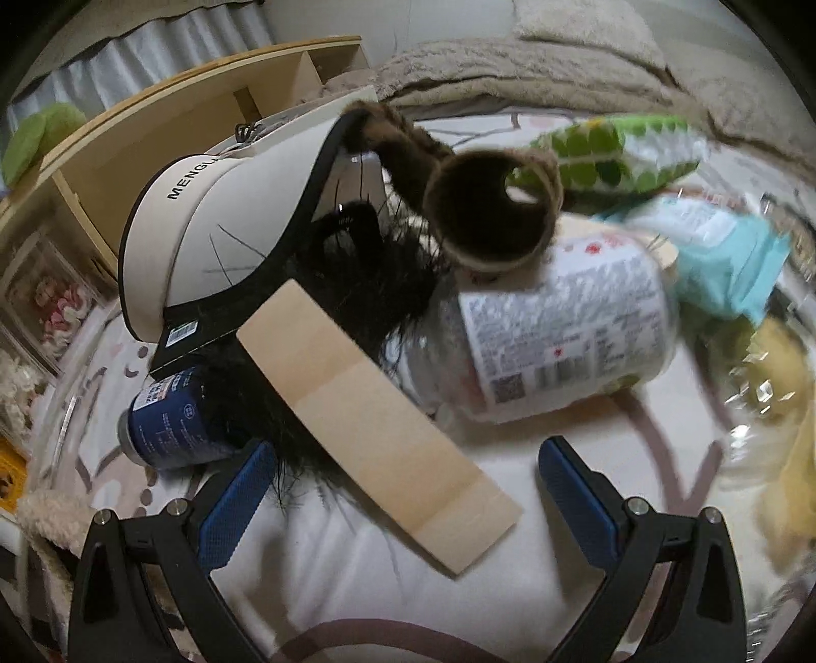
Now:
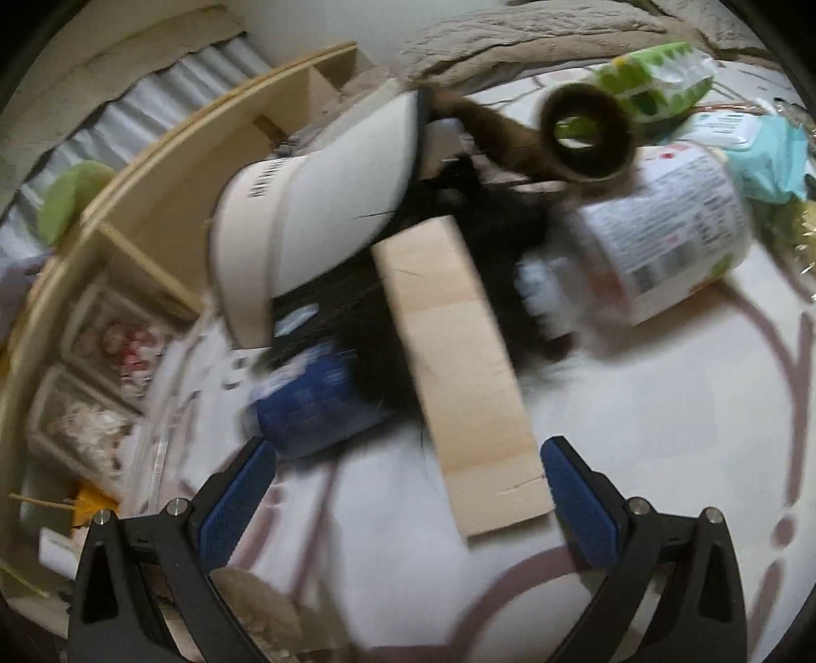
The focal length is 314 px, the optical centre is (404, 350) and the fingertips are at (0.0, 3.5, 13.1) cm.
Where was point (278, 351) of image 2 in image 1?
[161, 362]
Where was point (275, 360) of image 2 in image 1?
[155, 371]
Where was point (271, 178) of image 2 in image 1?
[192, 181]
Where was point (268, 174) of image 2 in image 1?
[192, 175]
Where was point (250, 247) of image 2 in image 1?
[156, 250]
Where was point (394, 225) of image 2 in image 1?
[277, 264]
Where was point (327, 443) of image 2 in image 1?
[183, 464]
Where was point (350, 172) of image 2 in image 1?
[253, 198]
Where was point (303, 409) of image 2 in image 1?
[165, 431]
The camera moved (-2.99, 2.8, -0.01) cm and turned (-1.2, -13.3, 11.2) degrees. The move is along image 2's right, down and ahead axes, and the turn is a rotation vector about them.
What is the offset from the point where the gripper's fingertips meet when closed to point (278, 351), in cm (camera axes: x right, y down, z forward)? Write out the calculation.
Match in image 1: (161, 362)
Lens distortion: too large to triangulate
Depth by eye ≈ 17.6 cm
Right of the camera ≈ -7.5 cm
Down from the camera ≈ 0.1 cm
Offset = (right, down, depth) − fingertips = (-7.5, 0.1, 17.6) − (0.0, 3.5, 13.1) = (-7.5, -3.4, 4.5) cm
If I closed now, would that point be between the fingertips? no
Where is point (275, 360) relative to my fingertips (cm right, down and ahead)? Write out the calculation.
Match in image 1: (155, 371)
Lens distortion: too large to triangulate
Depth by eye ≈ 17.3 cm
Right of the camera ≈ -7.6 cm
Down from the camera ≈ 0.6 cm
Offset = (right, down, depth) − fingertips = (-7.6, 0.6, 17.3) − (0.0, 3.5, 13.1) = (-7.6, -2.9, 4.2) cm
If I closed now, would that point be between the fingertips? no
